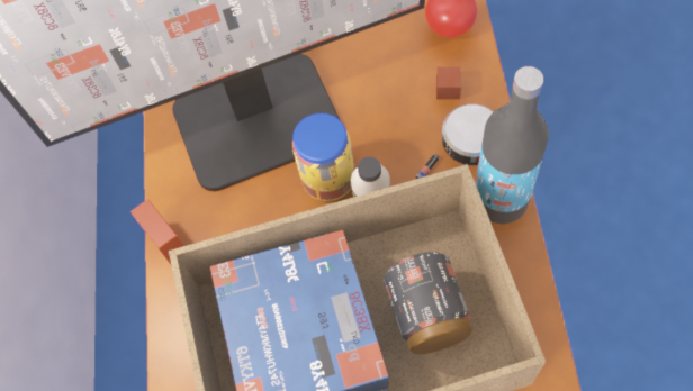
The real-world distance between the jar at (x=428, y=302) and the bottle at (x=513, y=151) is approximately 20.7 centimetres.
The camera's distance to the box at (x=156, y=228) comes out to 105.3 centimetres.
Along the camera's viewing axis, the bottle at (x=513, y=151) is 93.3 centimetres out.
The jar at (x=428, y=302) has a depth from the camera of 97.7 centimetres.
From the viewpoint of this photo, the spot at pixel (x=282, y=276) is 100.4 centimetres away.
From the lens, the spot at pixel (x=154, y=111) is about 122.6 centimetres away.
